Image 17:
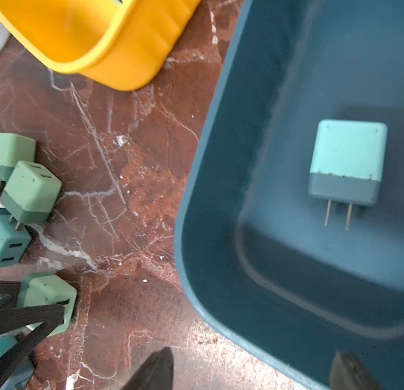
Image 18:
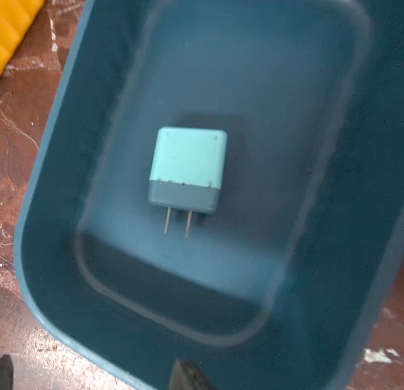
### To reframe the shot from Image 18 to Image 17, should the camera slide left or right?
Left.

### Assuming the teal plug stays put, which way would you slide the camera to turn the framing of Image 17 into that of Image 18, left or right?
Right.

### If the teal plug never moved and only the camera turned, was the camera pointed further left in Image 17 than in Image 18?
Yes.

